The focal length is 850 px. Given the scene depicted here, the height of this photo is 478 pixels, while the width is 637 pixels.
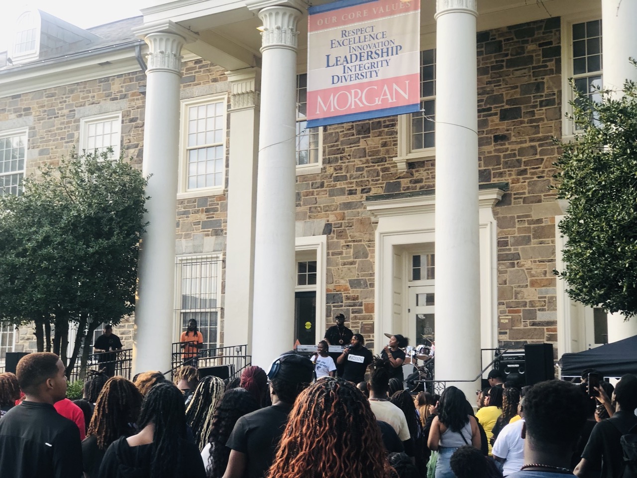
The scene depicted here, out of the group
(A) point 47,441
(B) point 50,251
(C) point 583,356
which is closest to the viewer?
(A) point 47,441

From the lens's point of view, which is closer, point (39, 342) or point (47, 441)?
point (47, 441)

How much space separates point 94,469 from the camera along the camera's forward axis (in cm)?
454

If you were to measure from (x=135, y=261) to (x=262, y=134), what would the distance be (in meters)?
3.48

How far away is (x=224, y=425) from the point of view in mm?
4633

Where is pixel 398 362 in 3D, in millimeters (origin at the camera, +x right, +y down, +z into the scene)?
(1284, 1968, 13508)

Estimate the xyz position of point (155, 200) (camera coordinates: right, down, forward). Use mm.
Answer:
(-2986, -705, 15445)

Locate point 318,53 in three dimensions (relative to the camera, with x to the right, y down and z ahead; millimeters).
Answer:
(-4, -3126, 14258)

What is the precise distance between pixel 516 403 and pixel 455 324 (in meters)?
4.69

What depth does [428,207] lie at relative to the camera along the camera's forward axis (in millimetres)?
16734

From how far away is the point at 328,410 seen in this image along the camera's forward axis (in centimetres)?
267

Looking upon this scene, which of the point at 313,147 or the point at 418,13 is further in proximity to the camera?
the point at 313,147

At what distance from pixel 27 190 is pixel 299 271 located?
5.90 meters

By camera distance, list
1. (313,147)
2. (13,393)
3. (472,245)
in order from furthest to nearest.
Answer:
1. (313,147)
2. (472,245)
3. (13,393)

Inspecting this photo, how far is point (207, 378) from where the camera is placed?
543 centimetres

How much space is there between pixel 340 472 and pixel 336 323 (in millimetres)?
13613

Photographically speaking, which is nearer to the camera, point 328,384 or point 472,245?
point 328,384

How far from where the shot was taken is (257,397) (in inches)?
213

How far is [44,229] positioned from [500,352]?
8.30 m

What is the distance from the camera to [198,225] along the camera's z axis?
62.8ft

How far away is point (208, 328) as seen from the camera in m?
18.9

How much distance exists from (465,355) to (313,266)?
6.70 meters

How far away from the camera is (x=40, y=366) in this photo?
15.1 feet
